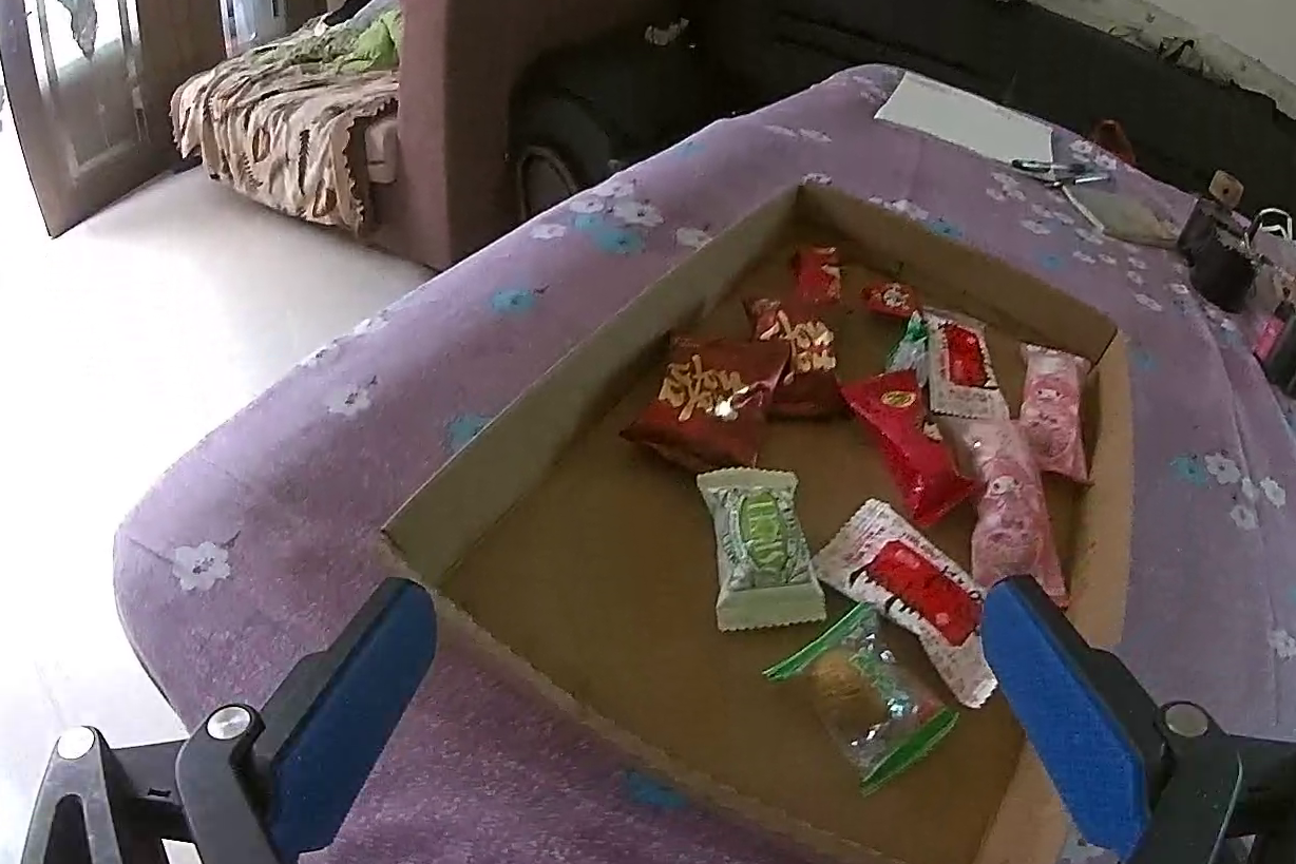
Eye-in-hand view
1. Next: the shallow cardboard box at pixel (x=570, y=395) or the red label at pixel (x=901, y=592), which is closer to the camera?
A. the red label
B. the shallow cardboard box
A
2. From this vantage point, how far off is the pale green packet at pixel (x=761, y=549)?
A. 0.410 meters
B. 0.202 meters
B
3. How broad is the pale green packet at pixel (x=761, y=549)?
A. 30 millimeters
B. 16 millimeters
A
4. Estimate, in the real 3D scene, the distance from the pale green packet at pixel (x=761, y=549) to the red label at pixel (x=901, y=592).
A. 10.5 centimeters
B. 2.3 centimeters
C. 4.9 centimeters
C
